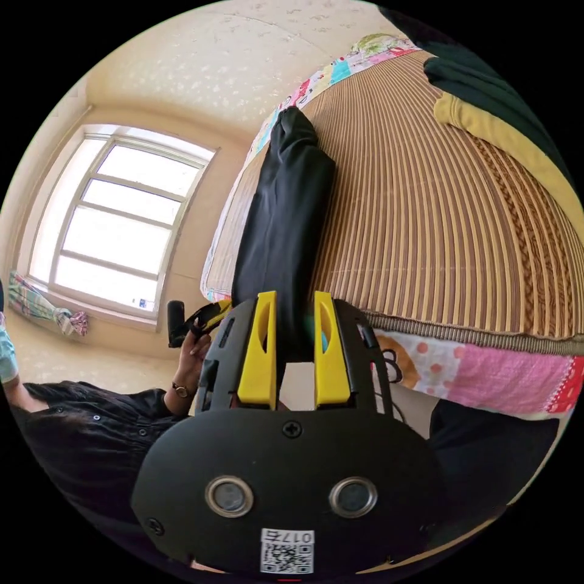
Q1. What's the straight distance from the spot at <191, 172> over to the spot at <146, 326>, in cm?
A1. 150.9 cm

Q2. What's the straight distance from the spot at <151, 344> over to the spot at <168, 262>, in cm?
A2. 69.8 cm

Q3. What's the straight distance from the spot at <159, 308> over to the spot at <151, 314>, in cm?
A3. 10.4 cm

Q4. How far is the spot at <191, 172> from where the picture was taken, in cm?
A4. 126.1 cm

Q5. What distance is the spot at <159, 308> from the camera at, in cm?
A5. 114.5 cm

